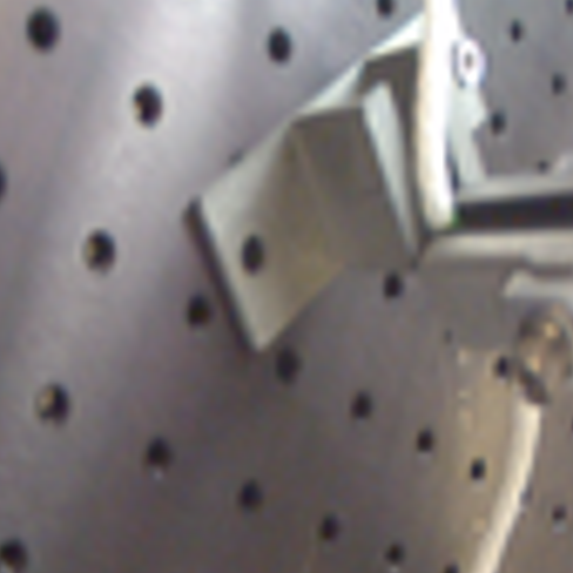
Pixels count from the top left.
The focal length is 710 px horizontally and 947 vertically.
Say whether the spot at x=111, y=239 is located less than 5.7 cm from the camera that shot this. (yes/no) no
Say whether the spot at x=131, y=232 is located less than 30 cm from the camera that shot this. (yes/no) yes
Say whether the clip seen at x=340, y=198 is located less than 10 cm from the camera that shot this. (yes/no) no
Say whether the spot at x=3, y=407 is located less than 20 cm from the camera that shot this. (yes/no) yes
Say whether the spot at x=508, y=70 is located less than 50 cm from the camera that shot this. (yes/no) yes
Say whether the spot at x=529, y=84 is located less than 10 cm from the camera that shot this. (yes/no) no
